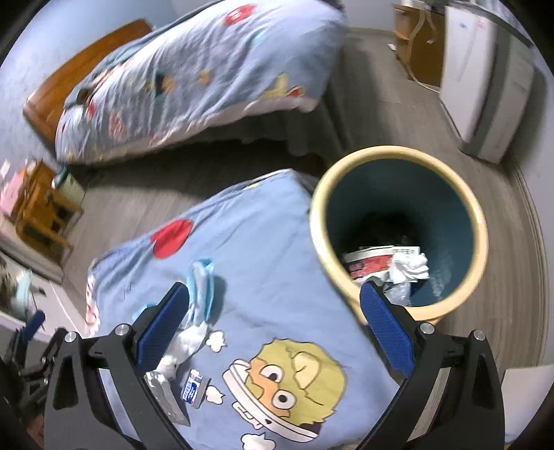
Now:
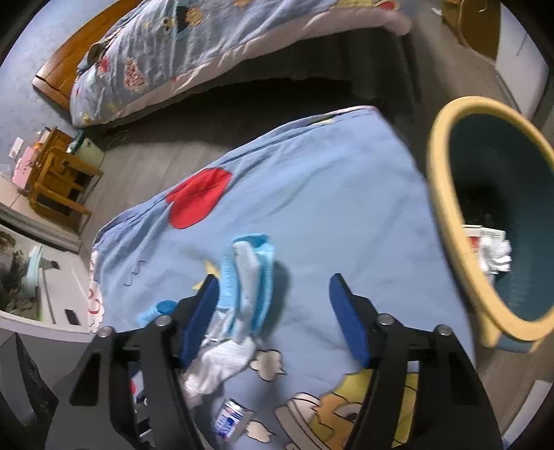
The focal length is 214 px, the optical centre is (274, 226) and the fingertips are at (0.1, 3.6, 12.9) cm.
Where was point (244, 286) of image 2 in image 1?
[198, 287]
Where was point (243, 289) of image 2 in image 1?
[198, 289]
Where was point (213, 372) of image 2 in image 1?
[183, 350]
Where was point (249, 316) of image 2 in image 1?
[202, 307]
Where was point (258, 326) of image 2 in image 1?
[207, 315]
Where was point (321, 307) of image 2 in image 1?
[245, 301]
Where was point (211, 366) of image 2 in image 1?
[181, 345]
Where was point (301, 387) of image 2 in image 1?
[237, 355]
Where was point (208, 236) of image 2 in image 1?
[179, 263]
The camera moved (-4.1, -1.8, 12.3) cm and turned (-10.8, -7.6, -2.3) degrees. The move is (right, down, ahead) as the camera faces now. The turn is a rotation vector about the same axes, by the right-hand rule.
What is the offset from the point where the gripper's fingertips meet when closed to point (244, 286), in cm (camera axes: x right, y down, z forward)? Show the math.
Match in image 1: (198, 287)
Lens distortion: too large to triangulate
Depth: about 14.3 cm
Right of the camera = (x - centre x) * depth / focal length = (244 - 274) * 14.3 / 214 = -2.0 cm
Down from the camera = (y - centre y) * depth / focal length = (286 - 226) * 14.3 / 214 = 4.0 cm
Offset = (right, down, depth) - fingertips = (-2.0, 4.0, 14.3) - (0.1, 3.6, 12.9) = (-2.1, 0.4, 1.4) cm
Would the fingertips close on that exact spot? maybe
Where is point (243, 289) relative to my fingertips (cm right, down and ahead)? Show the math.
Match in image 1: (198, 289)
Lens distortion: too large to triangulate
Depth: about 14.4 cm
Right of the camera: about -2.2 cm
Down from the camera: about 4.4 cm
Offset = (right, down, depth) - fingertips = (-2.2, 4.4, 14.4) - (0.1, 3.6, 12.9) = (-2.3, 0.8, 1.5) cm
Would the fingertips close on that exact spot? maybe
